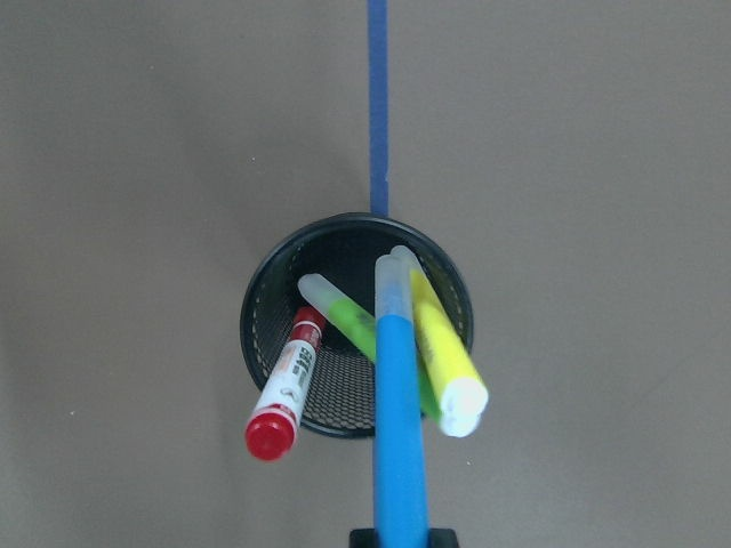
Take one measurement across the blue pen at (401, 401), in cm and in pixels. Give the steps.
True size ≈ 1.3 cm
Opposite edges: (375, 402), (418, 401)
Size in pixels = sqrt((418 - 375)^2 + (402 - 401)^2) = 43 px
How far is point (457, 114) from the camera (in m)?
0.280
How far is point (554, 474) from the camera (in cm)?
31.7
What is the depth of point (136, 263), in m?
0.291
